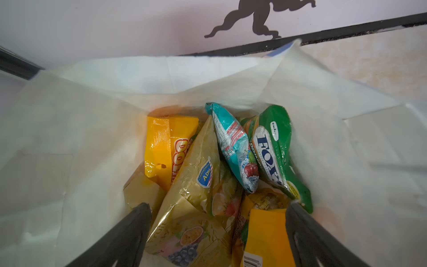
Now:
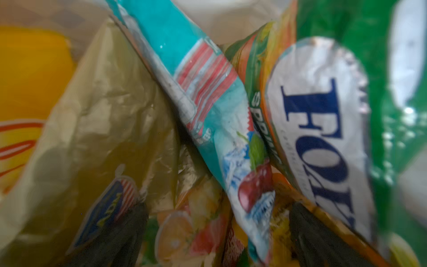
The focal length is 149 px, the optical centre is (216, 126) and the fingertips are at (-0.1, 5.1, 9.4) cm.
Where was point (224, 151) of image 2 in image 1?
[239, 156]
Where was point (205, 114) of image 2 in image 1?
[233, 144]
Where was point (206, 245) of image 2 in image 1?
[232, 211]
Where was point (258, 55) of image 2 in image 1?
[252, 125]
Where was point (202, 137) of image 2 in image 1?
[231, 152]
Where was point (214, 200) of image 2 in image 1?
[232, 189]
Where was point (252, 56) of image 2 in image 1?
[251, 125]
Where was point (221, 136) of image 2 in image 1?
[239, 152]
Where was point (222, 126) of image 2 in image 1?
[239, 148]
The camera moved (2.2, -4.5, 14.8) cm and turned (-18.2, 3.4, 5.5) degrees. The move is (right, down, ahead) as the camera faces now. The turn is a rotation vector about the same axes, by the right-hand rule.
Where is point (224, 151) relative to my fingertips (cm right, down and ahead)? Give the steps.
Match in image 1: (239, 156)
Lens distortion: small, but non-square pixels can throw off triangulation
Depth by eye ≈ 7.5 cm
Right of the camera = (x - centre x) × depth / focal length = (224 - 216) × 7.5 / 149 = 0.4 cm
Down from the camera = (y - centre y) × depth / focal length = (151 - 126) × 7.5 / 149 = 1.3 cm
Offset = (right, down, depth) - fingertips = (0.4, 1.3, 7.5) - (-0.1, 5.1, 9.4) = (0.5, -3.8, -1.9) cm
Would closing now pinch that exact spot? no
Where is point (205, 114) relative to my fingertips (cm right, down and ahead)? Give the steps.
Match in image 1: (233, 144)
Lens distortion: small, but non-square pixels can throw off triangulation
Depth by eye ≈ 7.7 cm
Right of the camera = (x - centre x) × depth / focal length = (205 - 216) × 7.7 / 149 = -0.6 cm
Down from the camera = (y - centre y) × depth / focal length = (114 - 126) × 7.7 / 149 = -0.6 cm
Offset = (right, down, depth) - fingertips = (-0.6, -0.6, 7.7) - (-0.1, 5.1, 9.4) = (-0.5, -5.7, -1.7) cm
Would closing now pinch that exact spot? no
